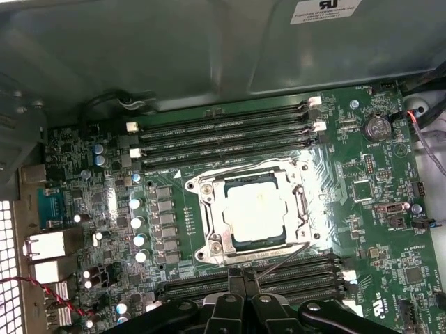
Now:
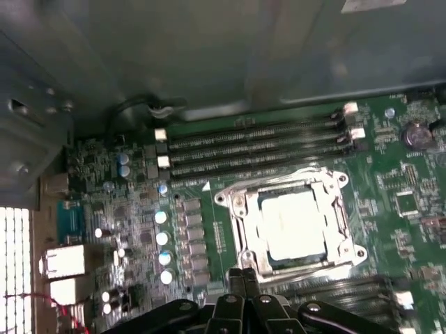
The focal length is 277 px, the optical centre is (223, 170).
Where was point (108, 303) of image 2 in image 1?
[88, 279]
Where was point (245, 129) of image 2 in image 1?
[214, 120]
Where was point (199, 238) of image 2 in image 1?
[170, 222]
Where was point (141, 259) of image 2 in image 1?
[118, 240]
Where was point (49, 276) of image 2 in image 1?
[33, 258]
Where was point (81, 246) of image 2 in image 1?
[61, 233]
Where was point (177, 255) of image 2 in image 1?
[151, 237]
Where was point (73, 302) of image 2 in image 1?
[57, 280]
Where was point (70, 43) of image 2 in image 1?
[30, 54]
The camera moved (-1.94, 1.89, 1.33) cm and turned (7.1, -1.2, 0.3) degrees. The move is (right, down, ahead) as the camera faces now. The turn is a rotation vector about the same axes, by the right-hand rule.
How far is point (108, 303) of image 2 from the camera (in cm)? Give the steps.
Match in image 1: (88, 279)
Lens distortion: small
Corrected for the turn = (88, 279) rotated by (-7.1, 1.2, -0.3) degrees = (88, 320)
Disparity in x = 88 - 108 = -20 px
Pixels from centre = 88 - 223 = -135 px
Depth = (focal length × move right - pixels from centre × move ahead) / disparity = (277 × (-1.94) - (-135) × 1.33) / (-20) = (-537.38 - (-179.55)) / (-20) = -357.83 / (-20) = 17.9 cm
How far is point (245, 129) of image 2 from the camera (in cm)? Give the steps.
Match in image 1: (214, 120)
Lens distortion: small
Corrected for the turn = (214, 120) rotated by (-7.1, 1.2, -0.3) degrees = (220, 155)
Disparity in y = 155 - 129 = 26 px
Pixels from centre = 155 - 170 = -15 px
Depth = (focal length × move down - pixels from centre × move ahead) / disparity = (277 × 1.89 - (-15) × 1.33) / 26 = (523.53 - (-19.95)) / 26 = 543.48 / 26 = 20.9 cm
